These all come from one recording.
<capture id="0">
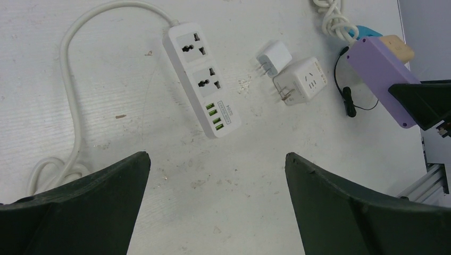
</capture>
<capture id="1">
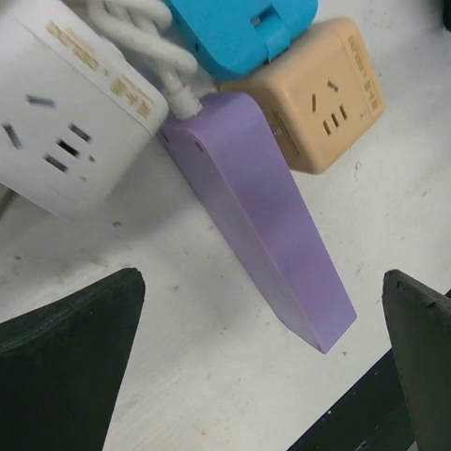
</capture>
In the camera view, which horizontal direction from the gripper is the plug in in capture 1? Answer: right
